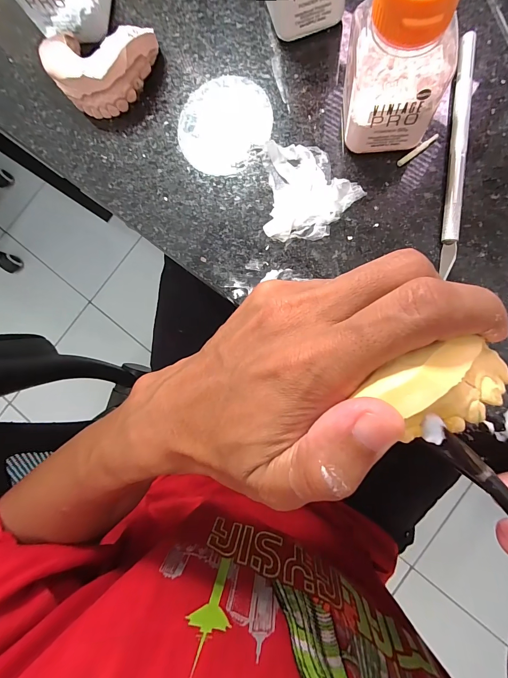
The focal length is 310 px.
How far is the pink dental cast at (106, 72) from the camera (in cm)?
18.0
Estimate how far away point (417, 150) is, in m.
0.167
